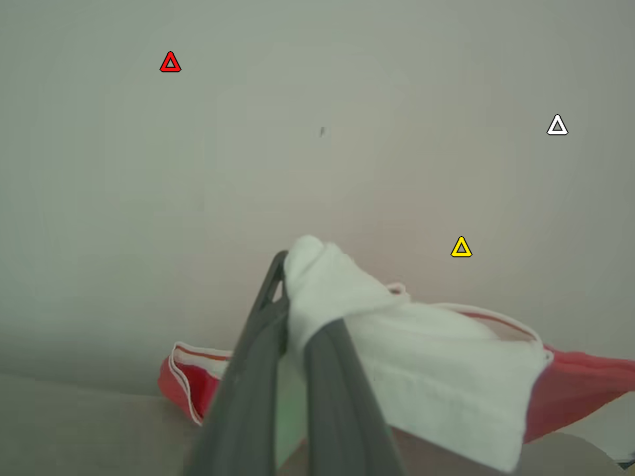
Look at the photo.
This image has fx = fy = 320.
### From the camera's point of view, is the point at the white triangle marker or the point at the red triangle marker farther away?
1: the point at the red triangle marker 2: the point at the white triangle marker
2: the point at the white triangle marker

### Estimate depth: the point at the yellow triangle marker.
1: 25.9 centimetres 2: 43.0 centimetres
2: 43.0 centimetres

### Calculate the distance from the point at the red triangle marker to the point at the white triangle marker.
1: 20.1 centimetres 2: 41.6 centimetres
2: 41.6 centimetres

